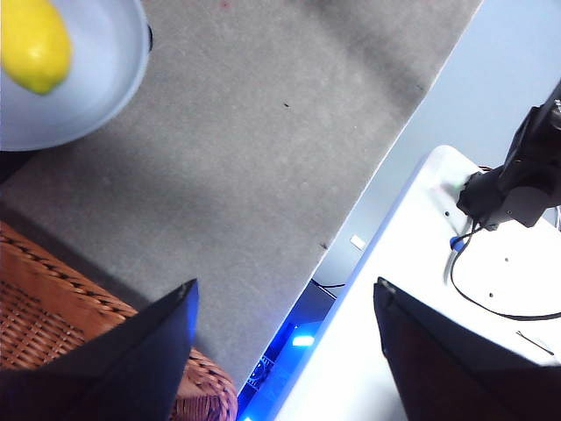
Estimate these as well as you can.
Input: What would it take, sideways and vertically, for the arm to point at the brown wicker basket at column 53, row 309?
Output: left: 0.188 m / down: 0.115 m
Input: How far is the lemon laterally from where the fingertips are?
Output: left: 0.210 m
Input: Forward distance along the gripper's axis, fingertips to the brown wicker basket?
Output: 0.160 m
Input: What's the approach distance from the fingertips to the lemon?
Output: 0.247 m
Input: The lemon - up or down from the gripper axis in the wrist image?
Output: up
